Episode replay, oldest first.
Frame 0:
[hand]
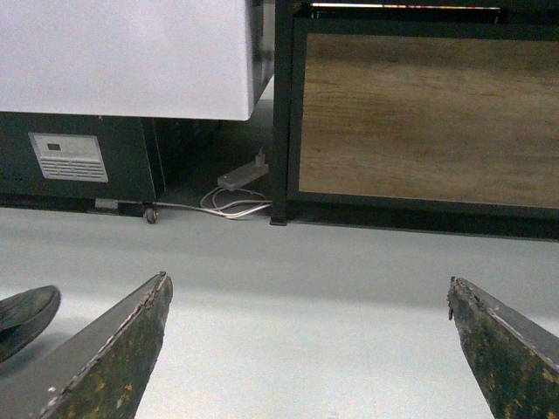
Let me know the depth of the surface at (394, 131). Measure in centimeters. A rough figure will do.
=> Approximately 84 cm.
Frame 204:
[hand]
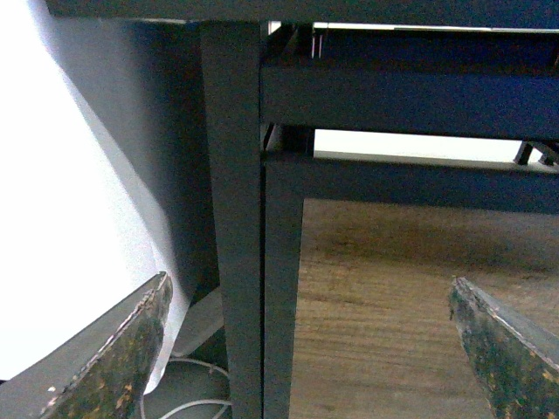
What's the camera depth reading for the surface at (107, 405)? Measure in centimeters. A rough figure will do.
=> About 7 cm from the camera.
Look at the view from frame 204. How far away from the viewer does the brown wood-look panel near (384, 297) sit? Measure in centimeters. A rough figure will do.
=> 30 cm.
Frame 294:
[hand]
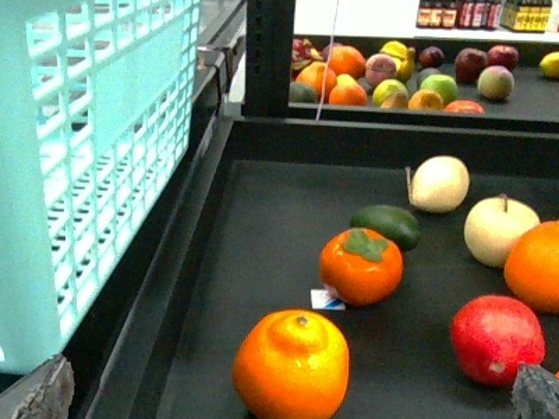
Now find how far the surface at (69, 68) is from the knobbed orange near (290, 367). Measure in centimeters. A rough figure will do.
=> Just about 27 cm.
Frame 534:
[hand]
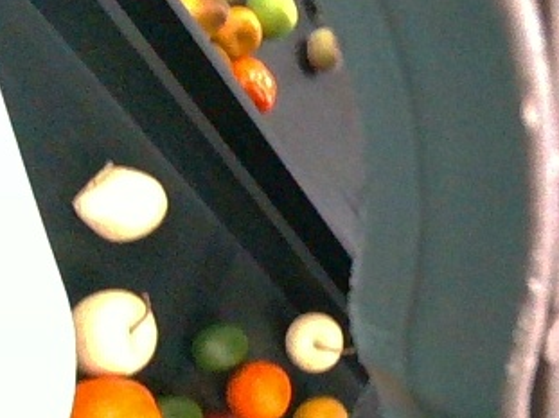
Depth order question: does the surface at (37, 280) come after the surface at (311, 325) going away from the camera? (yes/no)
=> No.
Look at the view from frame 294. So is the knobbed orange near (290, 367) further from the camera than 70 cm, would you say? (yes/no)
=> No.
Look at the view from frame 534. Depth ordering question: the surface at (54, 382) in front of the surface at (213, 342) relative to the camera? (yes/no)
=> Yes.
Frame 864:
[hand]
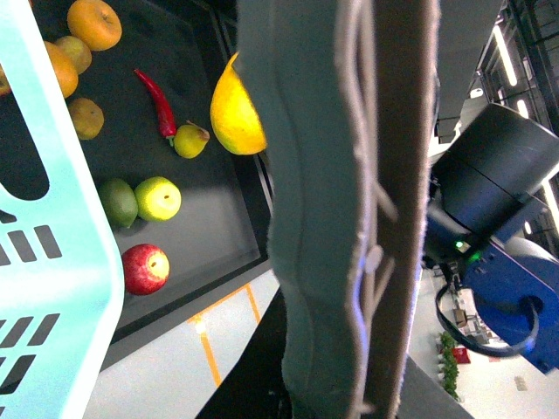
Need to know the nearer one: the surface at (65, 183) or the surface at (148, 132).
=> The closer one is the surface at (65, 183).
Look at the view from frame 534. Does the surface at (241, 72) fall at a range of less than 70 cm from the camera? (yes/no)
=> No.
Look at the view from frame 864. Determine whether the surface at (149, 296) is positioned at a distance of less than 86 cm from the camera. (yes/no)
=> Yes.
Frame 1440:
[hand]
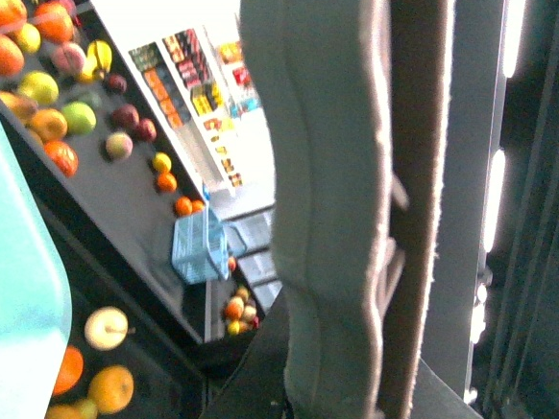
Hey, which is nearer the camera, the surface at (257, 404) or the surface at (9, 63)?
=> Should be the surface at (257, 404).
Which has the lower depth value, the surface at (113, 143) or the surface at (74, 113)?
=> The surface at (74, 113) is closer to the camera.
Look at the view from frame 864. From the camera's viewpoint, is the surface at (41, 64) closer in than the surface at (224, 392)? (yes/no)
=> No.
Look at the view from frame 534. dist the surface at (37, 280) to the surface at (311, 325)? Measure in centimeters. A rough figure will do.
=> I'd say 77 cm.
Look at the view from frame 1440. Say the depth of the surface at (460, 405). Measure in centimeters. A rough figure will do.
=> It's 6 cm away.
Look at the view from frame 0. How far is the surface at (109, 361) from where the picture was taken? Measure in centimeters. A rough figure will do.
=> It's about 7 cm away.
